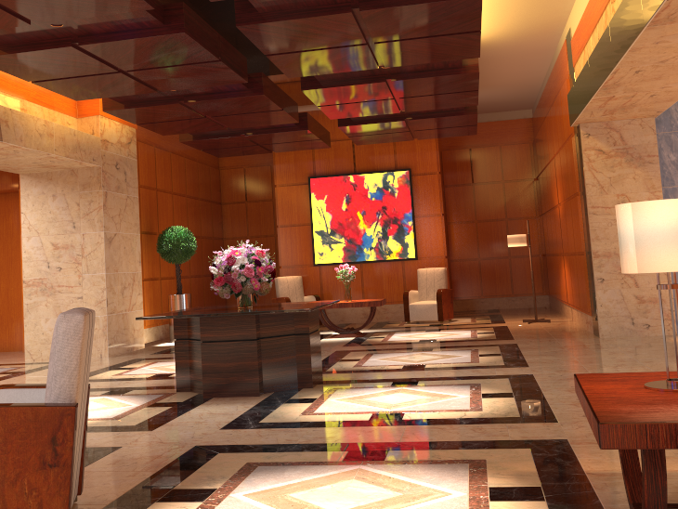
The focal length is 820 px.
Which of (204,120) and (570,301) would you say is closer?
(204,120)

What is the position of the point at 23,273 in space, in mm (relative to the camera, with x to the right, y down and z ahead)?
(-4608, 283, 11885)

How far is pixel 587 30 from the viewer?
9.28m

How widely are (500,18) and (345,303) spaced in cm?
483

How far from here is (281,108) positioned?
439 inches

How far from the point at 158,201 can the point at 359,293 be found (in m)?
4.19

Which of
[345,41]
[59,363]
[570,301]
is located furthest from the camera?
[570,301]

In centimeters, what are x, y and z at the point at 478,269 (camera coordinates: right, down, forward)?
(295, 31, 1767)

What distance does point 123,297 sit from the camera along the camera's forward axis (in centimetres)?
1225

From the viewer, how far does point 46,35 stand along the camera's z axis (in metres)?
7.37

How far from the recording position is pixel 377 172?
15748 millimetres

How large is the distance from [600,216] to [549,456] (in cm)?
659

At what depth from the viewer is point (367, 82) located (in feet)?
32.6

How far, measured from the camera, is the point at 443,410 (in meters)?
6.18

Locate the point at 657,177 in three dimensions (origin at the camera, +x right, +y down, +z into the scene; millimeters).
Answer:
(4001, -973, 10528)

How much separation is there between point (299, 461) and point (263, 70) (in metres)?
8.66

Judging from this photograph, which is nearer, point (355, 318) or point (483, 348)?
point (483, 348)

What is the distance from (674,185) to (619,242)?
7.91m

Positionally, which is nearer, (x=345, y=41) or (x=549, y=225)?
(x=345, y=41)

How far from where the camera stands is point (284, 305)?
815 cm

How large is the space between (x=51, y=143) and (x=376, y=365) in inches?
196

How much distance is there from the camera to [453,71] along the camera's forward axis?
9.76 m

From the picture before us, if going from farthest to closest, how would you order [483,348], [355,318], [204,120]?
[355,318]
[204,120]
[483,348]
